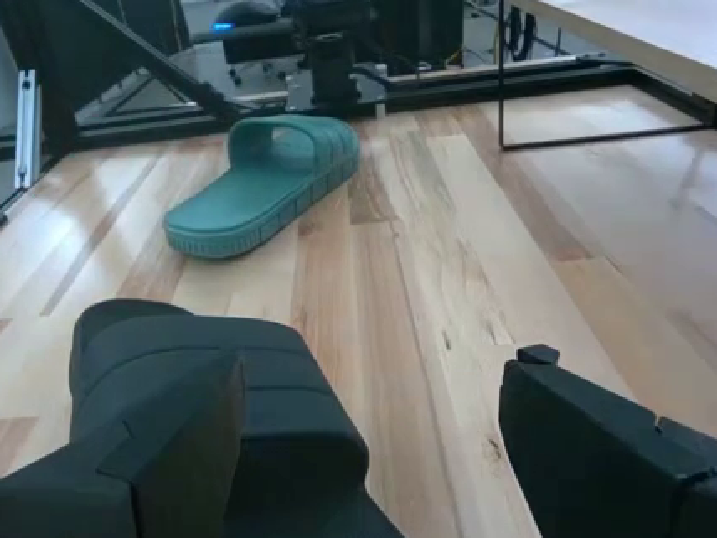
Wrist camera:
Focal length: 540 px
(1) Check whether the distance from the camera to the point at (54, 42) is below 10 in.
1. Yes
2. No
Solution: 2
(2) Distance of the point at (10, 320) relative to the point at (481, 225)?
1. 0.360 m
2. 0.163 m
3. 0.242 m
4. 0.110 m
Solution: 1
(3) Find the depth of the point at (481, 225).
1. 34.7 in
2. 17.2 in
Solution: 2
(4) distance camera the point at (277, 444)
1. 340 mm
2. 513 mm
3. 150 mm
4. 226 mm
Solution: 3
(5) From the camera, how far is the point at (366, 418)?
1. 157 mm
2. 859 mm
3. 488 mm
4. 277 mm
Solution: 4
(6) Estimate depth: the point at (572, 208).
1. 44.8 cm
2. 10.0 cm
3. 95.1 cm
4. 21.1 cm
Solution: 1
